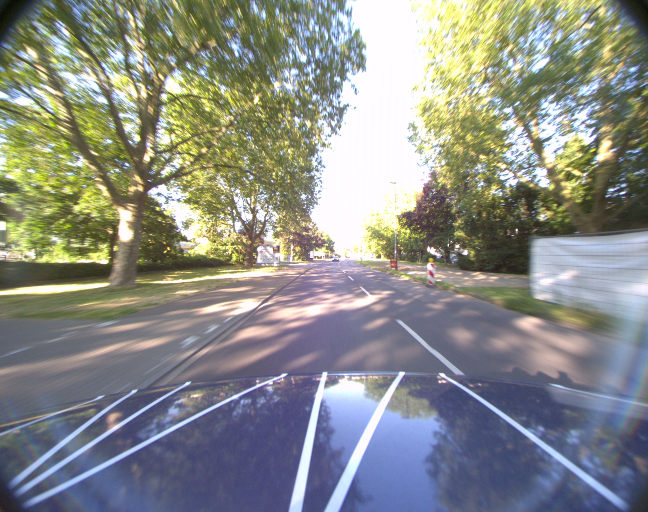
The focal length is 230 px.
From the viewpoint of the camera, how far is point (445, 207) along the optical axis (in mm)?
32842

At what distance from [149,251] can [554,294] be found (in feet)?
85.8

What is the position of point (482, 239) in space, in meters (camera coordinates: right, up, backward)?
(15.93, 1.92, -23.06)

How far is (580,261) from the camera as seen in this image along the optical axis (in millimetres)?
5292

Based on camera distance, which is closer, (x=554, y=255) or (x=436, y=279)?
(x=554, y=255)

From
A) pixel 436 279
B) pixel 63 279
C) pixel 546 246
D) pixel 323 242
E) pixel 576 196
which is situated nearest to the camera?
pixel 546 246

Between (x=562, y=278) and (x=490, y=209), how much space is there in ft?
59.6

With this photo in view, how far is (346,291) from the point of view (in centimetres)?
929

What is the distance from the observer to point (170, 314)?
6.51 m

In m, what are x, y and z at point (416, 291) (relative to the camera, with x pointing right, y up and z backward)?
(3.65, -1.32, -9.13)

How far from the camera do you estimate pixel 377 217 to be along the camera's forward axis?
195 feet

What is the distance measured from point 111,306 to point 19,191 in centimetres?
1104

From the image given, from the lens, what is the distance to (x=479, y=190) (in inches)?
823

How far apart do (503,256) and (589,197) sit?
595cm

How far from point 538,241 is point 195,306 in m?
10.5

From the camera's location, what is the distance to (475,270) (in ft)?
56.7

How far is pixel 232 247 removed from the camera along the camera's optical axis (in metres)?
33.0

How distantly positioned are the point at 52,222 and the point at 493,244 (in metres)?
32.0

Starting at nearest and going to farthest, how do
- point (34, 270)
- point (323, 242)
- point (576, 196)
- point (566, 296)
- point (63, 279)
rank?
point (566, 296) → point (34, 270) → point (63, 279) → point (576, 196) → point (323, 242)

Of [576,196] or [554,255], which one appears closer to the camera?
[554,255]

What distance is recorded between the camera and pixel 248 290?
10.8 metres

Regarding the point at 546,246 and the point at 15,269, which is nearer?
the point at 546,246

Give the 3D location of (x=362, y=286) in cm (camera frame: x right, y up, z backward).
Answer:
(170, -127, -1039)
